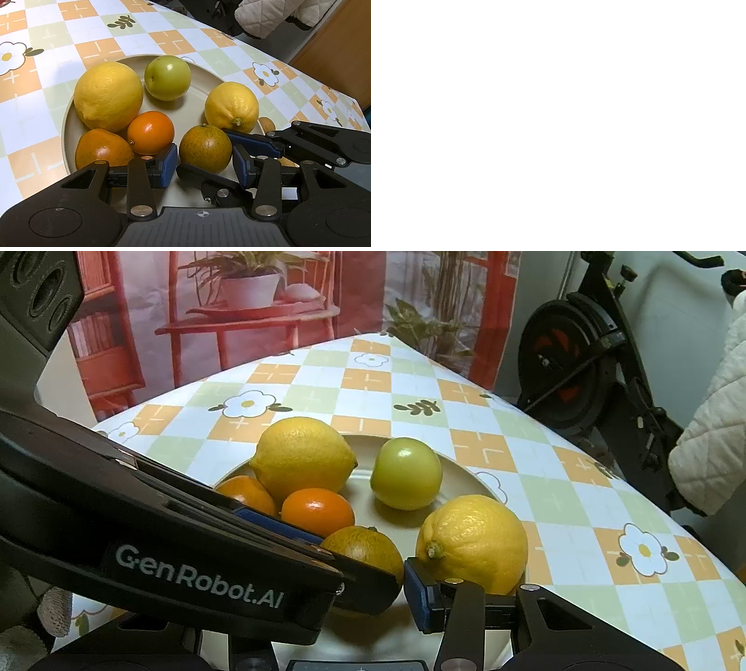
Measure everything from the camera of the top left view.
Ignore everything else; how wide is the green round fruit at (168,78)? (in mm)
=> It's about 46 mm across.
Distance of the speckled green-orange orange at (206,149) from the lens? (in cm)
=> 14.2 cm from the camera.
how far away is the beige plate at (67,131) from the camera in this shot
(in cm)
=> Maybe 13.4 cm.
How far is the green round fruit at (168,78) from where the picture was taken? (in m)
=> Somewhere near 0.193 m.
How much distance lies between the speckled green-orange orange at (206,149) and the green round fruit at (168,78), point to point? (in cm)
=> ~8.1 cm
